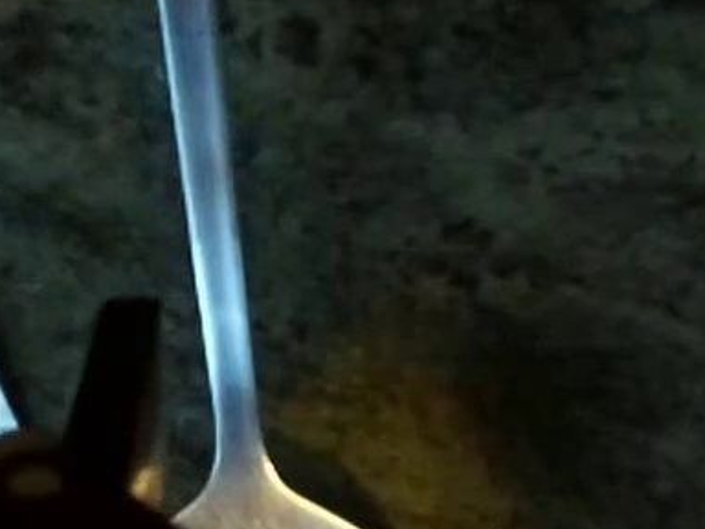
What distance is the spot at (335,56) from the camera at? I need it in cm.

26.3 centimeters

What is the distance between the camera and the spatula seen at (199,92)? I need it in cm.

26.6 centimeters

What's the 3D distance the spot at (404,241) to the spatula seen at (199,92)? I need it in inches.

2.1 inches

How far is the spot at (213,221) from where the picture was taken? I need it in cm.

27.8 centimeters

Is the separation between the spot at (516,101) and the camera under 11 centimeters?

No

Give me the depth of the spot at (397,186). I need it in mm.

276 millimeters

